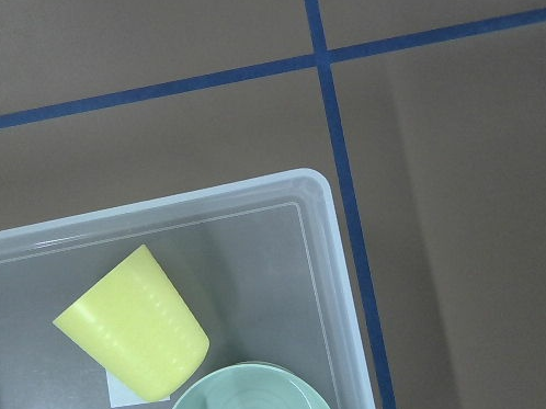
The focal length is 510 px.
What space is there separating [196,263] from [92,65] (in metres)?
0.17

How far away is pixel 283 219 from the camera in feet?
1.24

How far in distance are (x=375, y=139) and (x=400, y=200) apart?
4.8 centimetres

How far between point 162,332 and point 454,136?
0.812ft

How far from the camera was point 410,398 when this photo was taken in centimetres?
37.5

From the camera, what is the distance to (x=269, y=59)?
38.0 cm

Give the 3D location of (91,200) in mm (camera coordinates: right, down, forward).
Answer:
(-137, -3, 381)

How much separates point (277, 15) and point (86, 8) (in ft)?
0.48

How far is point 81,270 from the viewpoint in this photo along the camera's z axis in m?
0.38

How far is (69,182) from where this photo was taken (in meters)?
0.38

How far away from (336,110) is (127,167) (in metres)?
0.16

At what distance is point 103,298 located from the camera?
314mm

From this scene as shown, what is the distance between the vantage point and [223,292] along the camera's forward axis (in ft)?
1.24

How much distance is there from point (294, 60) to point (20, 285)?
0.876 ft

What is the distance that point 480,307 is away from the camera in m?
0.38

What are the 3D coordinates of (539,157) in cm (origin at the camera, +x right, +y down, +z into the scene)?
(19.3, -3.4, 37.5)

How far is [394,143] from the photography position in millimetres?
377

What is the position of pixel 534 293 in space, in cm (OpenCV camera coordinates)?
(18.8, 6.4, 37.4)
